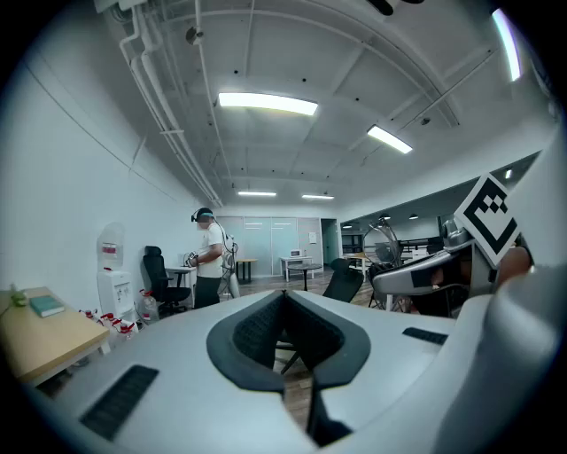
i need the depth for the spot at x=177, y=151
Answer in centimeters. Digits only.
203
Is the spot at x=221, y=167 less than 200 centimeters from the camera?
No.
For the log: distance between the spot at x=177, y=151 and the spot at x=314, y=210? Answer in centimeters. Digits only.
543
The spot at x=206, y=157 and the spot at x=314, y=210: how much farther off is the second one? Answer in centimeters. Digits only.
265
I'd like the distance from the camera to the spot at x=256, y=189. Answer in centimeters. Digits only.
619
